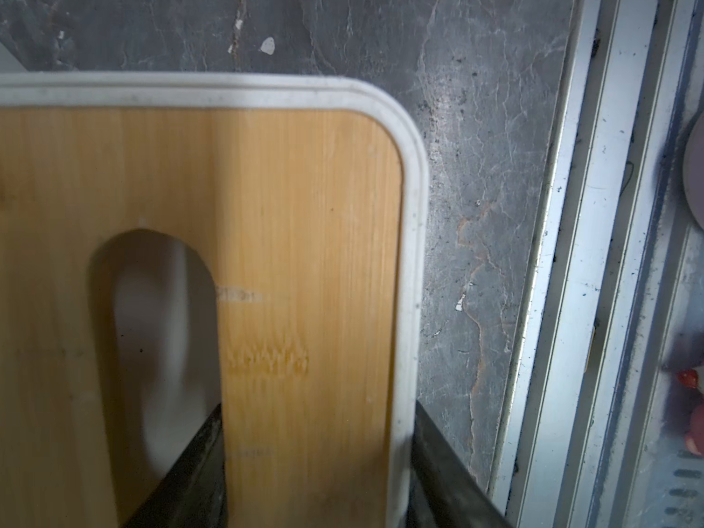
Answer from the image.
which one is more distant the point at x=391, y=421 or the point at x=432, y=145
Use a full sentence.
Looking at the point at x=391, y=421 and the point at x=432, y=145, the one further back is the point at x=432, y=145.
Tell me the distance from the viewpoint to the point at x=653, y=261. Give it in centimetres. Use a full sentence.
The point at x=653, y=261 appears at a camera distance of 18.7 cm.
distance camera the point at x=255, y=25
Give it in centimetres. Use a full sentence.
Measured from the camera, the point at x=255, y=25 is 14.4 cm away.
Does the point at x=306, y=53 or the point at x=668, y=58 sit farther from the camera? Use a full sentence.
Between the point at x=668, y=58 and the point at x=306, y=53, the one that lies farther from the camera is the point at x=668, y=58.
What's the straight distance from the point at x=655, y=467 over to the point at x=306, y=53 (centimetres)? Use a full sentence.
The Euclidean distance from the point at x=655, y=467 to the point at x=306, y=53 measures 28.6 cm.
